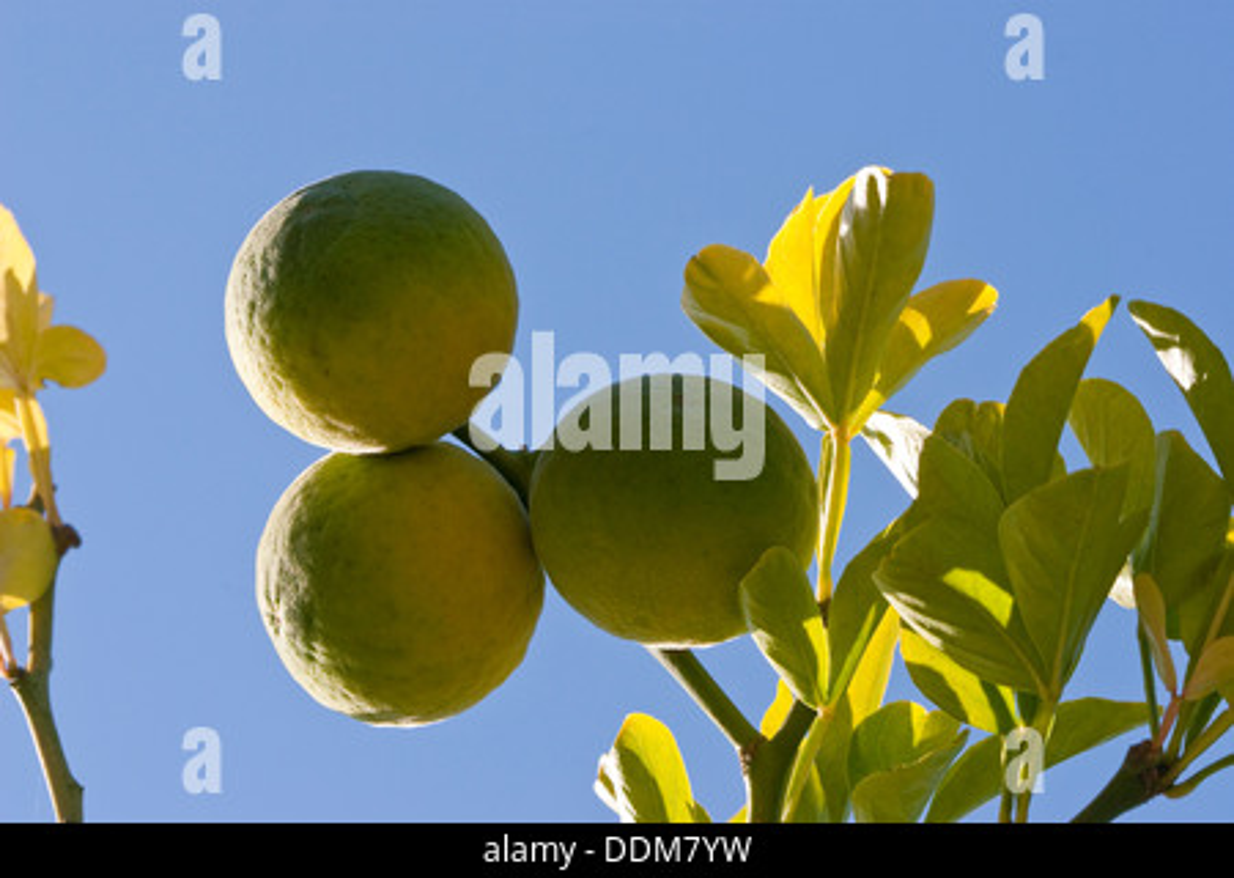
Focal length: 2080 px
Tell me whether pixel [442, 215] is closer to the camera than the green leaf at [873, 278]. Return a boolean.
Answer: False
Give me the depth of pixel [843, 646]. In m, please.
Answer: Approx. 0.287 meters
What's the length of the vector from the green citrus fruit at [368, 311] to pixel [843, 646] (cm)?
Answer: Approx. 8.6 centimeters
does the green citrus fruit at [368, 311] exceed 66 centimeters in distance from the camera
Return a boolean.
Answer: False
